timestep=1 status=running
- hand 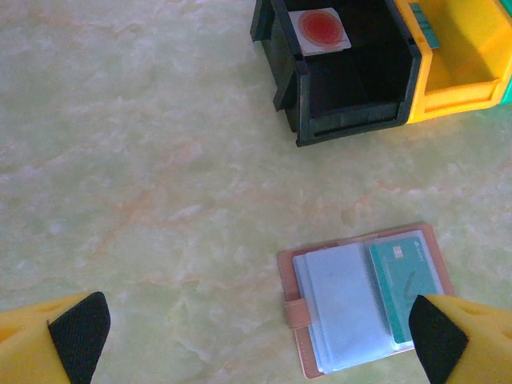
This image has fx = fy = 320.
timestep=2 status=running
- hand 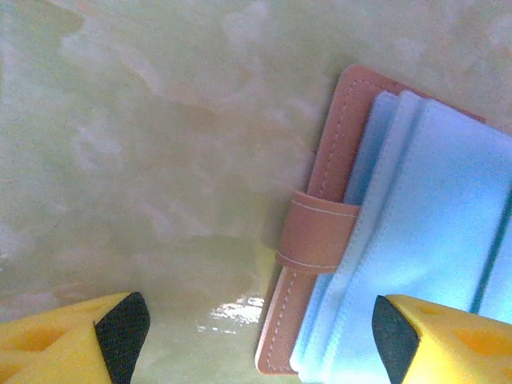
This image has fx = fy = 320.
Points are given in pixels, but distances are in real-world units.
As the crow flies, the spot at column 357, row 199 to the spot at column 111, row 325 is 7.6 centimeters.
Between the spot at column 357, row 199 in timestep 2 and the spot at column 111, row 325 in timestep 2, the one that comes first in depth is the spot at column 111, row 325 in timestep 2.
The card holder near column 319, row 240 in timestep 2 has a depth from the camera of 9.2 centimeters.
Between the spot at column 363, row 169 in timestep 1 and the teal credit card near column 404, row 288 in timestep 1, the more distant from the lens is the spot at column 363, row 169 in timestep 1.
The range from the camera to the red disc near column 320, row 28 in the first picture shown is 35.6 centimeters.
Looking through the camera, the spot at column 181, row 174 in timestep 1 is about 29.4 centimeters away.
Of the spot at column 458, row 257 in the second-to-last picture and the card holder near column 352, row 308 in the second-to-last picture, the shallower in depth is the card holder near column 352, row 308 in the second-to-last picture.
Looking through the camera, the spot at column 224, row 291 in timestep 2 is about 9.9 centimeters away.
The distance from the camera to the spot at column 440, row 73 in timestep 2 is 10.6 centimeters.
